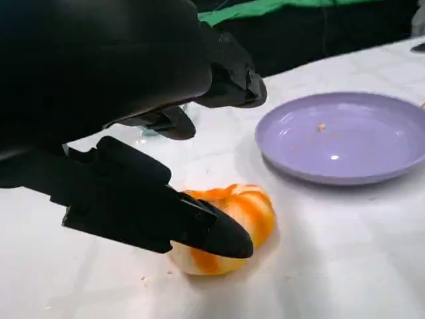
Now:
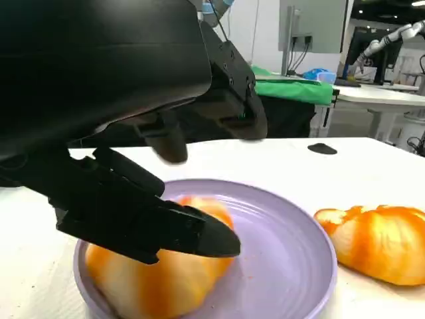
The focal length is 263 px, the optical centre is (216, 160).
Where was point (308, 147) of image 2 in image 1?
[412, 49]
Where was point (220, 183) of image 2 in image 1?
[332, 94]
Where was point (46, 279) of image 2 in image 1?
[238, 164]
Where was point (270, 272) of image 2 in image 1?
[384, 146]
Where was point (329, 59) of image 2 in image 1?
out of view
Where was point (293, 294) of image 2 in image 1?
[404, 155]
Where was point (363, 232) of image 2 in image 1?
out of view
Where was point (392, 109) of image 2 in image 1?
out of view
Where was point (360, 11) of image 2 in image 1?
out of view
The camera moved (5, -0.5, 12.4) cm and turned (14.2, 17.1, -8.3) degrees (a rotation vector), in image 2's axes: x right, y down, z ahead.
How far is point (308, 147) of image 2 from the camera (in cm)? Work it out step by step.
In image 1: (412, 49)
Lens distortion: small
With the camera's turn undone = (412, 49) rotated by (-14.2, -17.1, 8.3) degrees = (310, 149)
Disparity in x = 310 - 308 = 2 px, too small to triangulate
Estimated depth: about 53.9 cm
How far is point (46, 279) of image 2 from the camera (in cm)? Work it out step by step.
In image 1: (238, 164)
Lens distortion: small
With the camera's turn undone = (238, 164) rotated by (-14.2, -17.1, 8.3) degrees = (152, 229)
Disparity in x = 152 - 46 = 106 px
Pixels from centre = 152 - 216 = -64 px
Depth = (focal length * move right - pixels from centre * move ahead) / disparity = (263 * 5 - (-64) * 12.4) / 106 = (1315 - (-793.6)) / 106 = 2108.6 / 106 = 19.9 cm
